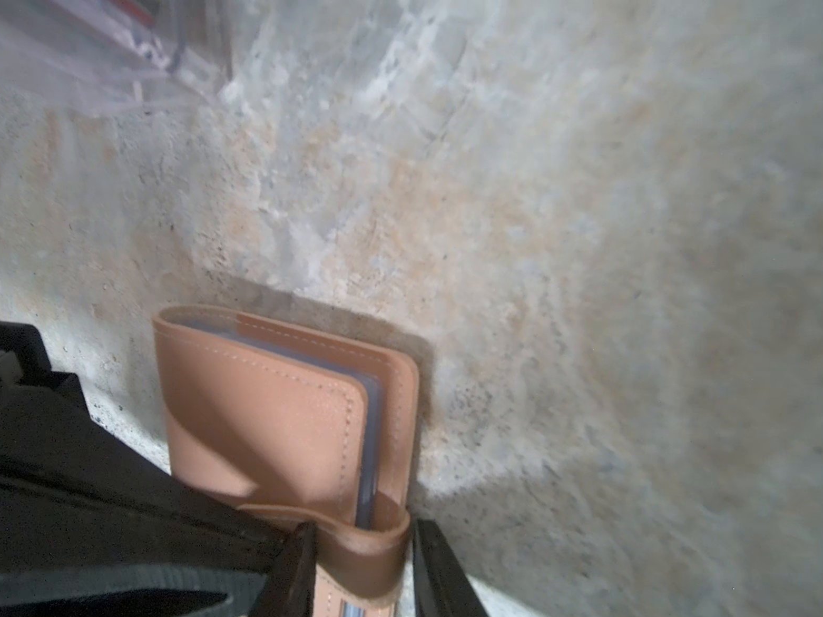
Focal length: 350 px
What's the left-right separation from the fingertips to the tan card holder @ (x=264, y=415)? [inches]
1.2 inches to the left.
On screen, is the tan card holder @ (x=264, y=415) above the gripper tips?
Yes.
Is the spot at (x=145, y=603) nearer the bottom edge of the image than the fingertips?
Yes.
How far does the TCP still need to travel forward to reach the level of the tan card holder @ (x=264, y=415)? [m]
0.028 metres.
